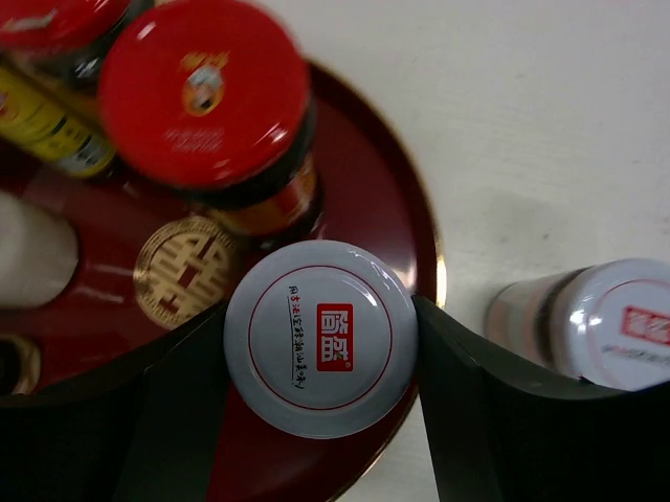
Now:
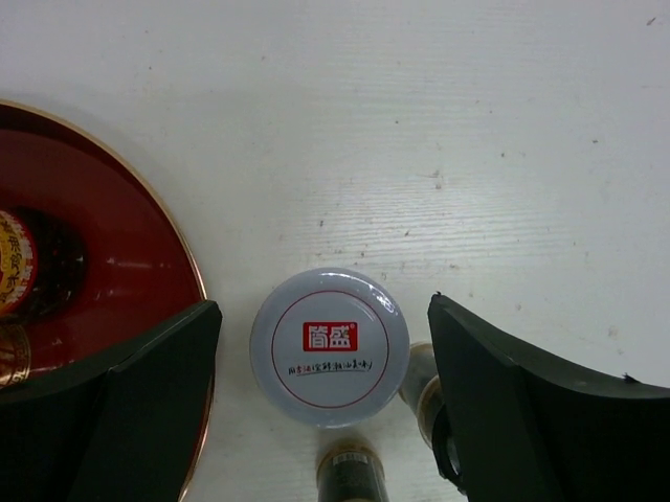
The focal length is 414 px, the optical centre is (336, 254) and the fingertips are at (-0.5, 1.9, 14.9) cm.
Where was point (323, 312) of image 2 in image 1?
[647, 302]
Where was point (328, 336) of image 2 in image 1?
[647, 325]
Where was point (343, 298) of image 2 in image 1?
[664, 291]
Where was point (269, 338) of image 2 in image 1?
[588, 311]
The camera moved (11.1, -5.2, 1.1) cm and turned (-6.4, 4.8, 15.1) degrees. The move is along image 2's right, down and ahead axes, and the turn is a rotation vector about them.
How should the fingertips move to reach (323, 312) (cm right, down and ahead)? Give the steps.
In image 1: (647, 302)
Lens distortion: small
Without the rotation = (647, 302) rotated by (6.4, -4.8, -15.1) degrees = (593, 181)
Parallax in x = 593 - 323 = 270 px
Pixels from centre = 593 - 336 = 257 px
Depth = (focal length * move right - pixels from centre * move ahead) / parallax = (414 * 11.1 - 257 * 1.1) / 270 = (4595.4 - 282.7) / 270 = 4312.7 / 270 = 16.0 cm
Right of the camera = (x - centre x) * depth / focal length = (323 - 336) * 16.0 / 414 = -0.5 cm
Down from the camera = (y - centre y) * depth / focal length = (312 - 254) * 16.0 / 414 = 2.2 cm
Offset = (right, down, depth) - fingertips = (-0.5, 2.2, 16.0) - (-0.5, 1.9, 14.9) = (0.0, 0.3, 1.1) cm
Between the fingers? maybe
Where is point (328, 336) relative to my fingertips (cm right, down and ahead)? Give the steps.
In image 1: (647, 325)
Lens distortion: small
Without the rotation = (647, 325) rotated by (6.4, -4.8, -15.1) degrees = (597, 202)
Parallax in x = 597 - 328 = 269 px
Pixels from centre = 597 - 336 = 261 px
Depth = (focal length * move right - pixels from centre * move ahead) / parallax = (414 * 11.1 - 261 * 1.1) / 269 = (4595.4 - 287.1) / 269 = 4308.3 / 269 = 16.0 cm
Right of the camera = (x - centre x) * depth / focal length = (328 - 336) * 16.0 / 414 = -0.3 cm
Down from the camera = (y - centre y) * depth / focal length = (336 - 254) * 16.0 / 414 = 3.2 cm
Offset = (right, down, depth) - fingertips = (-0.3, 3.2, 16.0) - (-0.5, 1.9, 14.9) = (0.2, 1.3, 1.1) cm
Between the fingers? maybe
